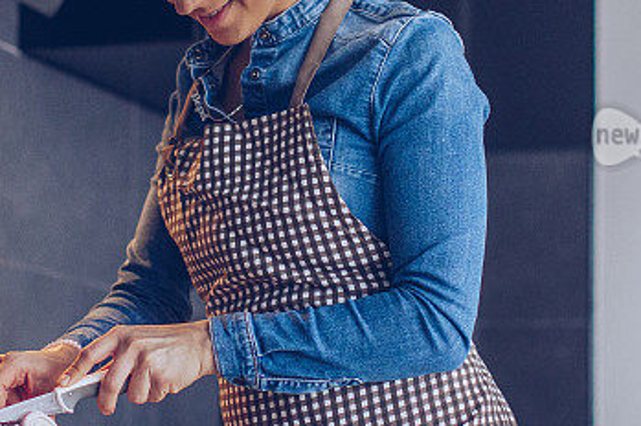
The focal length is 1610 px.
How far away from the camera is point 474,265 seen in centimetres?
128

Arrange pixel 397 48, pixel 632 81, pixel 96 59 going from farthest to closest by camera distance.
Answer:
pixel 632 81 > pixel 96 59 > pixel 397 48

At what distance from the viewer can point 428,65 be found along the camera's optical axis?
51.9 inches

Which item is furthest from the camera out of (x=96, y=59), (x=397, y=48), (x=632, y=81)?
(x=632, y=81)

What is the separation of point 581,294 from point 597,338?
3.5 inches

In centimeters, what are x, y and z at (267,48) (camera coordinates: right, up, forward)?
(-5, 15, 142)

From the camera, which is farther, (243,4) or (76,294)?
(76,294)

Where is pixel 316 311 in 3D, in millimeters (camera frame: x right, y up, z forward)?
(-3, -76, 1259)

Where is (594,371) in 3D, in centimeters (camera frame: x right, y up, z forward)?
(52, -30, 308)

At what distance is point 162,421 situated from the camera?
108 inches

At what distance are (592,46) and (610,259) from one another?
0.41 meters

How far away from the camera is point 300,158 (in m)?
1.32

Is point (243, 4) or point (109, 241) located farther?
point (109, 241)

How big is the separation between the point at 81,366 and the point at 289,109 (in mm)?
280

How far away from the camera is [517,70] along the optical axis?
10.1 feet

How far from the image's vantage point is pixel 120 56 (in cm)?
238

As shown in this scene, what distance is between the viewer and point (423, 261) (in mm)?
1254

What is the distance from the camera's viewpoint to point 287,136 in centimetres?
134

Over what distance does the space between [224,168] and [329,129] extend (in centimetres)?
10

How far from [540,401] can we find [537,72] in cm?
63

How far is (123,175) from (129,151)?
0.15 feet

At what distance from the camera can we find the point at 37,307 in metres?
2.39

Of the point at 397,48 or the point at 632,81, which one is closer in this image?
the point at 397,48
